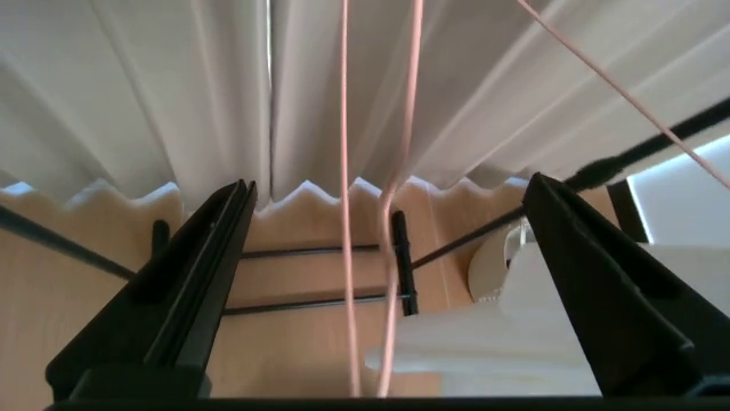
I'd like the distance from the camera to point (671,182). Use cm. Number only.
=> 130.0
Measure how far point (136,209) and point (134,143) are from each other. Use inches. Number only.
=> 12.2
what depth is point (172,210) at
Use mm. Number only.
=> 1122
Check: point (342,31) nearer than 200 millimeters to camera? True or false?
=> False
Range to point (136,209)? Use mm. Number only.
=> 1099
